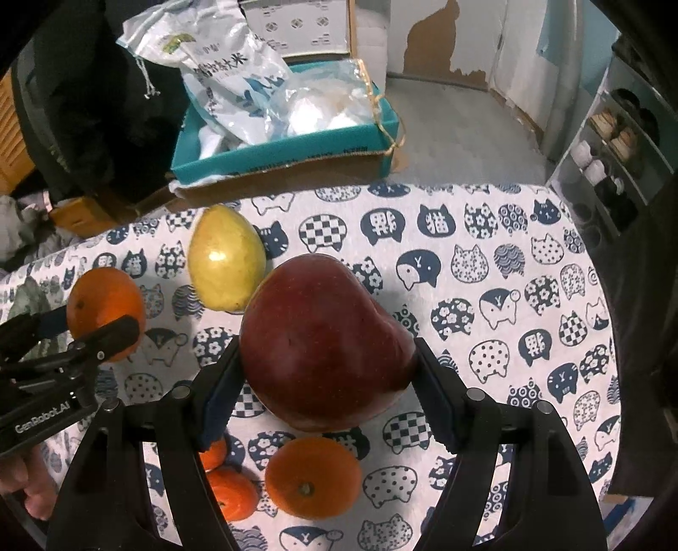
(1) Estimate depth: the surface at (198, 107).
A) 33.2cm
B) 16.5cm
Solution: A)
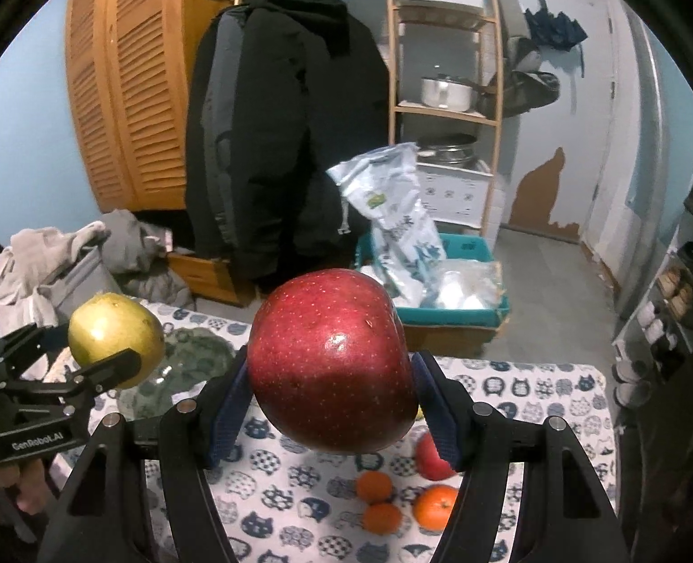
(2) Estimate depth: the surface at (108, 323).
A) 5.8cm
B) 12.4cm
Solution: B)
